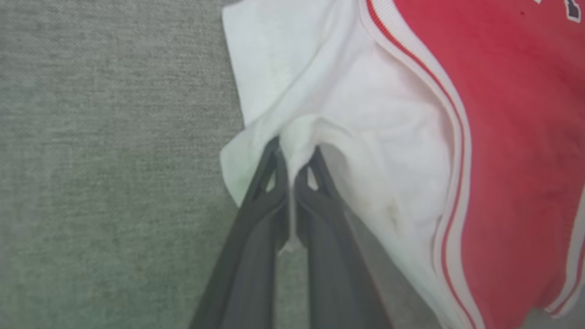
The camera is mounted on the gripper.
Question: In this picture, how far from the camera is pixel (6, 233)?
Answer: 9.5 cm.

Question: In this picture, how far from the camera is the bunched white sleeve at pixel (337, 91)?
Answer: 12.4 cm.

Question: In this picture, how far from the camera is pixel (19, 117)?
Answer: 9.5 cm.

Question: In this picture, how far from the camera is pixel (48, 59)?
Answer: 9.7 cm.

